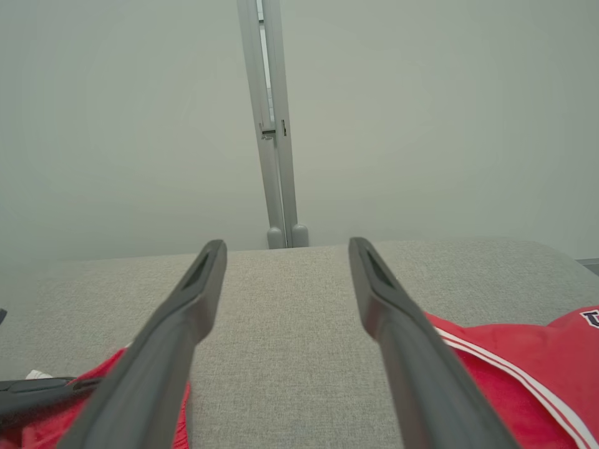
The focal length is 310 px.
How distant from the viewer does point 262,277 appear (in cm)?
40.8

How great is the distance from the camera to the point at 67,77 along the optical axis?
604mm

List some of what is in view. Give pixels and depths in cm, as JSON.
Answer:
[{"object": "grey post", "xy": [273, 125], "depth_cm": 67.4}, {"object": "red jersey", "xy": [550, 361], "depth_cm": 24.8}]

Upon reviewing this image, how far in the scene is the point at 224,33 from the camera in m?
0.584

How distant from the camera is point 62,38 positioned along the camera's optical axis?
0.570m

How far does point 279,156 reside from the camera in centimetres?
70.8

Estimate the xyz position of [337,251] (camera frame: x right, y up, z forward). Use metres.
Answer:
(0.057, -0.041, 0.470)

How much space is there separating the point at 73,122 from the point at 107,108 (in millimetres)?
94

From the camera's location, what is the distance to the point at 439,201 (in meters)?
0.771

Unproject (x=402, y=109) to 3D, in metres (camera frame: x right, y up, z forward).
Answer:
(0.217, 0.244, 0.665)

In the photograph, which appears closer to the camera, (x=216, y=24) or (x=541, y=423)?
(x=541, y=423)

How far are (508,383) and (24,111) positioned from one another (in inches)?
37.52

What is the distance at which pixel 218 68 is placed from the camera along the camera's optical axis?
0.612 meters

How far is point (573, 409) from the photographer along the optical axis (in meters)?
0.218

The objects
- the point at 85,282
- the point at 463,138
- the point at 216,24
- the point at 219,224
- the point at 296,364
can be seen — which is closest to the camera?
the point at 296,364

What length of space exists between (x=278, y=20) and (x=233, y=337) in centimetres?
57.7

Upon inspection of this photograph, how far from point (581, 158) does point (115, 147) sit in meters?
1.072
